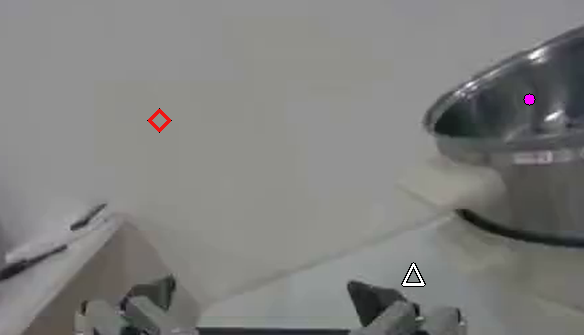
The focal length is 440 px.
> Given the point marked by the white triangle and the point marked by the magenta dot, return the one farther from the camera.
The point marked by the white triangle
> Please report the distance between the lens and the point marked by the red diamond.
67.3 centimetres
